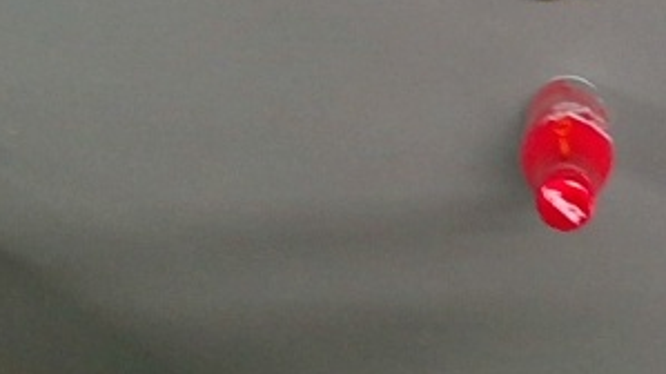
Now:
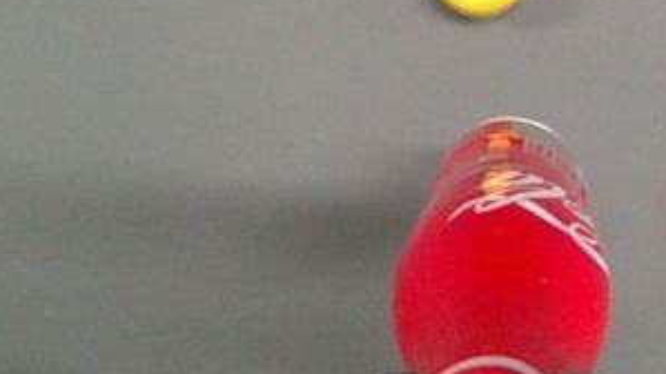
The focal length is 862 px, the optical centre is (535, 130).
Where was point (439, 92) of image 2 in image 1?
[531, 54]
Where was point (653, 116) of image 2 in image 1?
out of view
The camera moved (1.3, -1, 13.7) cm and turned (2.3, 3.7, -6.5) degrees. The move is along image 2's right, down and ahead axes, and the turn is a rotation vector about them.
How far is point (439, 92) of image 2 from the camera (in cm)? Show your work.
Same point in image 1: (531, 54)
Lens distortion: small
Without the rotation = (531, 54) rotated by (-2.3, -3.7, 6.5) degrees = (482, 85)
Parallax in x = 482 - 439 = 43 px
Pixels from centre = 482 - 535 = -53 px
Depth = (focal length * move right - pixels from centre * move ahead) / parallax = (862 * 1.3 - (-53) * 13.7) / 43 = (1120.6 - (-726.1)) / 43 = 1846.7 / 43 = 42.9 cm
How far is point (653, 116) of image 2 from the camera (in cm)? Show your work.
Same point in image 1: out of view, so can't triangulate
Depth ~ 43.7 cm
